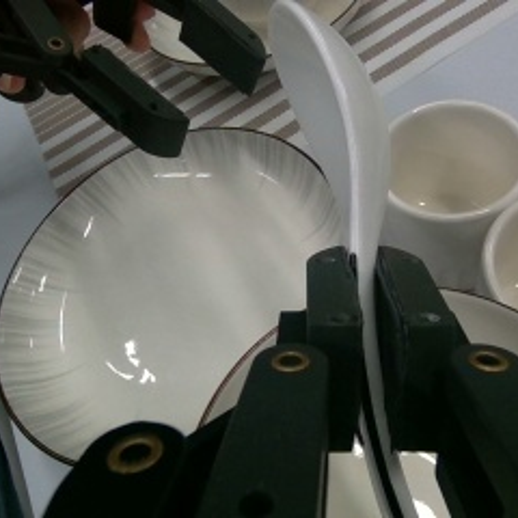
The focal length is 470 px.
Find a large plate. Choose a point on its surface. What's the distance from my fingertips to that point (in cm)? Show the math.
Where the fingertips would meet: pixel (359, 286), depth ≈ 11.2 cm
Large plate: pixel (156, 279), depth ≈ 26.1 cm
Ahead = object depth - fingertip depth = 26.1 - 11.2 = 14.9 cm
Right of the fingertips ≈ -10.1 cm
Down from the fingertips ≈ 0.5 cm
Distance = √(ahead² + right² + down²) = √(14.9² + (-10.1)² + 0.5²) = 18.0 cm
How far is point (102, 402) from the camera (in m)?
0.223
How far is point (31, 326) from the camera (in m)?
0.239
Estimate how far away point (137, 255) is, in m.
0.269
